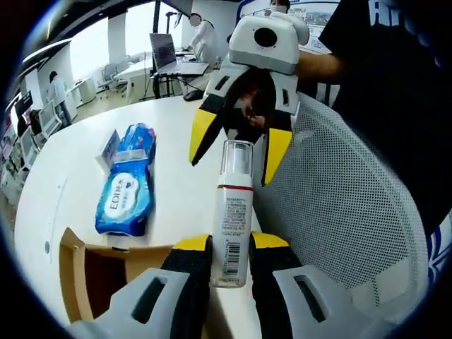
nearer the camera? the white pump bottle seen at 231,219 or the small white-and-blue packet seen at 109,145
The white pump bottle, it seems.
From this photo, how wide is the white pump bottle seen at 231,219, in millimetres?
Best guess: 26 mm.
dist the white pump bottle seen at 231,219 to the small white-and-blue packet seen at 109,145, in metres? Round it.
roughly 0.40 m
